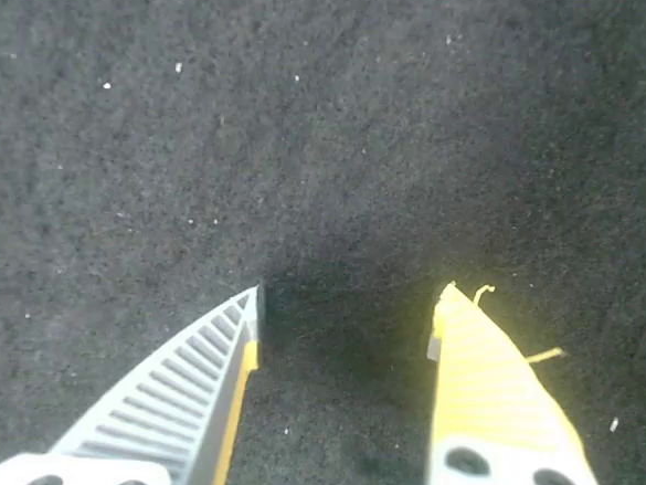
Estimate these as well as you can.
Where along the depth axis is the point at (x=539, y=306), counting from the camera? I need it in centimeters. Tell me briefly. -> The camera is 13.3 cm from the point at (x=539, y=306).
In this picture, how far from the camera is the point at (x=622, y=16)? I need it in centimeters. Tell me briefly. -> I'd estimate 11.5 cm.
If I'm looking through this camera, how far away is the point at (x=442, y=24)? I need it in centimeters. Tell me briefly. -> About 11.4 cm from the camera.
depth of the point at (x=56, y=123)
I need it in centimeters. Tell me briefly. -> Approximately 11.5 cm.
